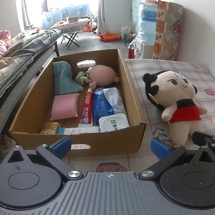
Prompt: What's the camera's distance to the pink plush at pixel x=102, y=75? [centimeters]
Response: 41.3

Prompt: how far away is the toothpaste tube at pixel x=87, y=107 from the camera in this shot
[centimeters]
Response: 36.0

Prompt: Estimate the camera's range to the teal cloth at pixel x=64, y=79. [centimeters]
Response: 42.0

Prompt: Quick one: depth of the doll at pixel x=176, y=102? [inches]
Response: 10.4

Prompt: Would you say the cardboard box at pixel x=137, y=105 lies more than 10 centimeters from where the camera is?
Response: yes

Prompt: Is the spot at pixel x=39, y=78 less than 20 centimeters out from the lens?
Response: no

